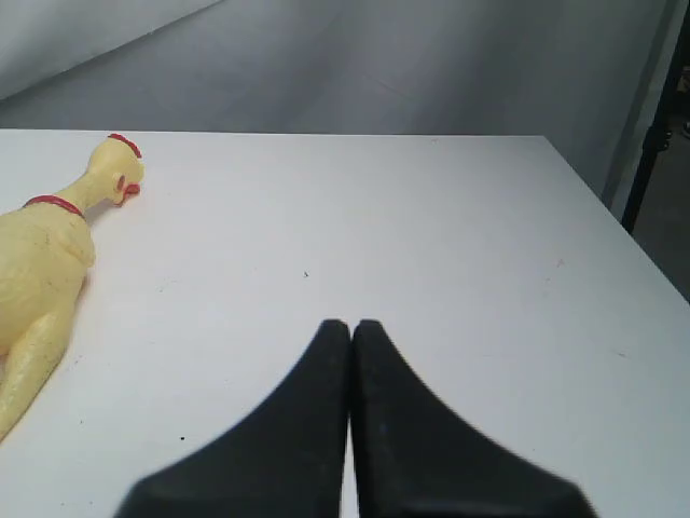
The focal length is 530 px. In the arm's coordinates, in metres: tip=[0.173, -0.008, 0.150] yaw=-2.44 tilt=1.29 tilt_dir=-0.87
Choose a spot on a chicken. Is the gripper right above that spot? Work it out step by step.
Chicken: at (44, 270)
Where the gripper would land: below the image
Offset right in the image: about -0.193 m
Offset up in the image: about 0.195 m
Image right, in the arm's axes = (cos(yaw), sin(yaw)) = (cos(-2.44), sin(-2.44)) = (-0.764, -0.645)
Image up, in the arm's axes = (-sin(yaw), cos(yaw)) = (0.645, -0.764)
Move = offset right * image right + offset up * image up = -0.193 * (-0.764, -0.645) + 0.195 * (0.645, -0.764) = (0.273, -0.024) m
Goal = tip + move = (0.173, -0.008) + (0.273, -0.024) = (0.446, -0.032) m
Length of the move = sqrt(0.273^2 + (-0.024)^2) = 0.274 m
Lined up (within 0.02 m)? 0.274 >= 0.02, so no
